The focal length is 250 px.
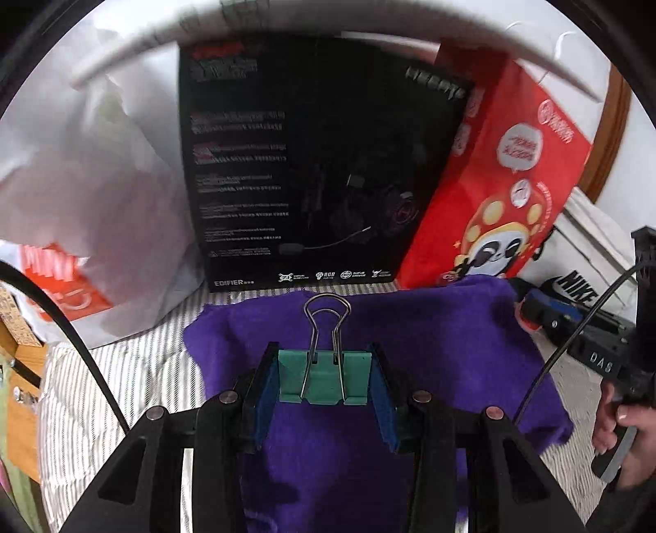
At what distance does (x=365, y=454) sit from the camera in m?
0.155

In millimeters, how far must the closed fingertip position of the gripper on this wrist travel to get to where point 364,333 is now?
104

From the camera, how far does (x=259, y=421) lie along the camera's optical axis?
6.9 cm

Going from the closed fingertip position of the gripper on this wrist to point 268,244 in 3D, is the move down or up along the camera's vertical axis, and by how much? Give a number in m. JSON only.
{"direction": "up", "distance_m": 0.069}

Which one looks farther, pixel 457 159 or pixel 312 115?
pixel 457 159

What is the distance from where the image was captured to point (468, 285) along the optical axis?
0.258 meters

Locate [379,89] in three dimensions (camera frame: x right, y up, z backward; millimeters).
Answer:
(38, 134, -132)

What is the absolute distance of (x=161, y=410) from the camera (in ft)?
0.205

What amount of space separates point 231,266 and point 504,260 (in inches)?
12.87

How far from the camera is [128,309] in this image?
159 millimetres

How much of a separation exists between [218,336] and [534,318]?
26.5 centimetres

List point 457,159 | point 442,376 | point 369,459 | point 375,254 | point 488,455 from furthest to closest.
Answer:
point 375,254
point 442,376
point 457,159
point 369,459
point 488,455

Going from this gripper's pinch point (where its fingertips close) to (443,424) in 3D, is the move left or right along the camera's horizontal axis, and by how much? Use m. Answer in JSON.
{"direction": "right", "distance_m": 0.035}

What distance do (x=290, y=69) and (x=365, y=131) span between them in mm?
70

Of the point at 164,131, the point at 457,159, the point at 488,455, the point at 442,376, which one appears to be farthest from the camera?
the point at 442,376

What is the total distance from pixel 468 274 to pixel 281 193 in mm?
228

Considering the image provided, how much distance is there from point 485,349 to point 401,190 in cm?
19.6

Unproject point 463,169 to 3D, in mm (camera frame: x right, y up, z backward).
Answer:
(120, 98, -175)

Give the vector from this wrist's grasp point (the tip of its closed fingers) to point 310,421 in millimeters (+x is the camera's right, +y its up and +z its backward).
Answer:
(-10, -68, -38)

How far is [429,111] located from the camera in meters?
0.147

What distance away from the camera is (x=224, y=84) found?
11.1 cm

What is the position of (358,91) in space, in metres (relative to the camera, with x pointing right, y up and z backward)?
(0.023, 0.130, -0.132)

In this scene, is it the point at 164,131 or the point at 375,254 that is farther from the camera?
the point at 375,254

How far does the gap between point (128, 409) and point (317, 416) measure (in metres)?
0.161

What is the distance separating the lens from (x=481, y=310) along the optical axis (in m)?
0.259

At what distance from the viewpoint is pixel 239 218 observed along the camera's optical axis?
189 millimetres
